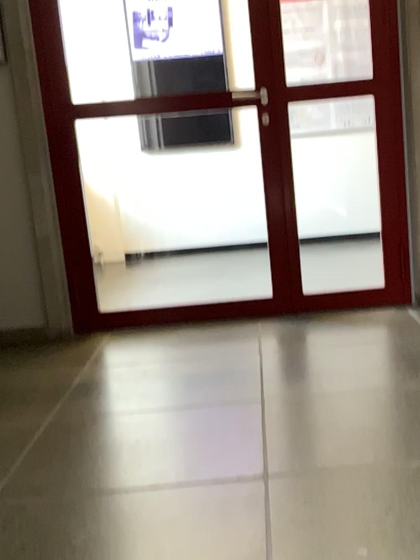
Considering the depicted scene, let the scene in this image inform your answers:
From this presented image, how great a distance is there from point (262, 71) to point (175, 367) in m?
1.54

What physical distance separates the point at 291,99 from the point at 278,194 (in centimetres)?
44

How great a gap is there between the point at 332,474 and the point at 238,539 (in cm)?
41

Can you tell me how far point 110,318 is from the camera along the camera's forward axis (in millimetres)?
4295

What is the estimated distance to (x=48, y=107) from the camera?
4.22 meters

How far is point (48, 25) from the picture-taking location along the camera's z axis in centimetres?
420

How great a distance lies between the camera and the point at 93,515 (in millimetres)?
2151

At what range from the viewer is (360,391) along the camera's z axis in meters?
2.91

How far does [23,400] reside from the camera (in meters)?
3.24

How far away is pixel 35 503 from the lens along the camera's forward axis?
2.27 meters

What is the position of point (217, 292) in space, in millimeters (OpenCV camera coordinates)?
(37, 67, 4409)

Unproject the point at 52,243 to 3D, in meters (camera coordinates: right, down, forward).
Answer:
(-0.74, -0.17, 4.26)

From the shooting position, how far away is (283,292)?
167 inches

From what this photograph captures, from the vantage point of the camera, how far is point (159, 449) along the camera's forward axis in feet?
8.40

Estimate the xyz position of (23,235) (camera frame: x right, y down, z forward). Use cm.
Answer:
(-89, -21, 430)
